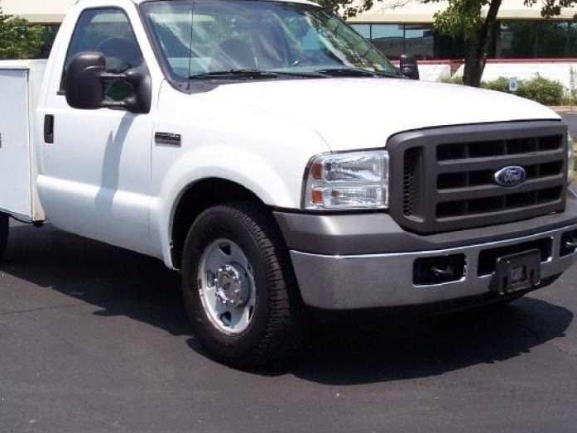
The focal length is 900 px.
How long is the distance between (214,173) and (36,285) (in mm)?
2798

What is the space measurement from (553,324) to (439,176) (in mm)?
1871

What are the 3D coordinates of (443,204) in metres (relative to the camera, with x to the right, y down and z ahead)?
(0.79, -0.06, 4.63)

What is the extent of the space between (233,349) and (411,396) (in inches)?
38.8

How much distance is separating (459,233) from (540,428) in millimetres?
1025

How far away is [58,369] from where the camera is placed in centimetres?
508

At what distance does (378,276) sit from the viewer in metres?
4.42

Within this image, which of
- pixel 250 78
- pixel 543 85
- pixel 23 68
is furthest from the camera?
pixel 543 85

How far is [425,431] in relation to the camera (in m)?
4.22

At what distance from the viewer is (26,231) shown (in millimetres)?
9296

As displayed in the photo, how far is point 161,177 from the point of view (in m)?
5.32

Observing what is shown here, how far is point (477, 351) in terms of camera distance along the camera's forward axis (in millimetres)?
5405

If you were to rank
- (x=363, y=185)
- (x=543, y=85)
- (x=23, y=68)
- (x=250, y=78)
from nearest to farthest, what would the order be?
(x=363, y=185) < (x=250, y=78) < (x=23, y=68) < (x=543, y=85)

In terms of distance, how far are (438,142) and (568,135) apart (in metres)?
1.19

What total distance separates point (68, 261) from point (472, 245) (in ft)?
14.4

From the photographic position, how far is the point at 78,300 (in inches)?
260

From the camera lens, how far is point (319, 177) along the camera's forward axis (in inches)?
173

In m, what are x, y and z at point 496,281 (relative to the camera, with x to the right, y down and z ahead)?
(1.08, 0.33, 4.74)

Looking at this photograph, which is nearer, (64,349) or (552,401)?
(552,401)

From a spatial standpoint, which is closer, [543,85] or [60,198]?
[60,198]

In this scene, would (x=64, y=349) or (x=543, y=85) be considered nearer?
(x=64, y=349)

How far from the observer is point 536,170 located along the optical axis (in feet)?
16.7

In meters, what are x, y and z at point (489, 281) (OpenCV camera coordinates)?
(1.04, 0.34, 4.74)
